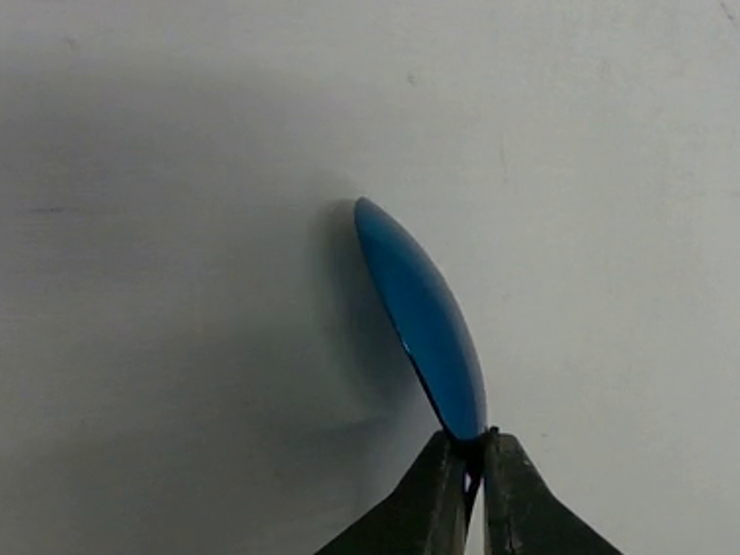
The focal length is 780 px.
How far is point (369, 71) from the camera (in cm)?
14.2
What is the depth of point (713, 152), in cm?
21.4
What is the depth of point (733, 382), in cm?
23.8
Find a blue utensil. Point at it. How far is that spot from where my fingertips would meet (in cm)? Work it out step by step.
Where the fingertips would meet: pixel (471, 448), depth ≈ 14.9 cm
Blue utensil: pixel (424, 311), depth ≈ 13.6 cm
Forward = object depth − fingertip depth = 13.6 − 14.9 = -1.3 cm
Right of the fingertips ≈ -0.8 cm
Down from the fingertips ≈ -2.6 cm
Total distance = √(forward² + right² + down²) = √((-1.3)² + (-0.8)² + (-2.6)²) = 3.0 cm
